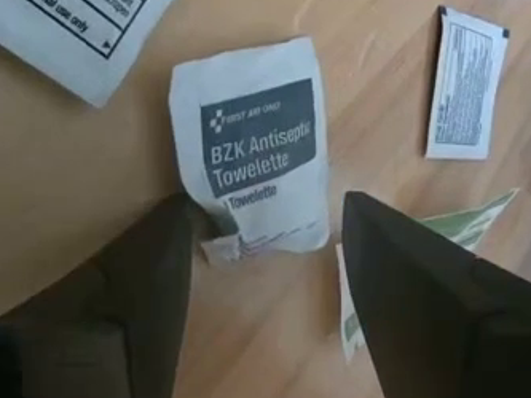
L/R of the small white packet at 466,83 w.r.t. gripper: right
